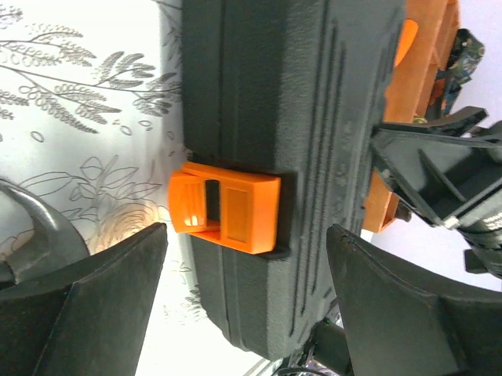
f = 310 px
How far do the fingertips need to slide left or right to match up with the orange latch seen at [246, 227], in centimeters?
right 0.1 centimeters

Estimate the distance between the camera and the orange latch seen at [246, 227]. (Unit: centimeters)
about 13.6 centimeters

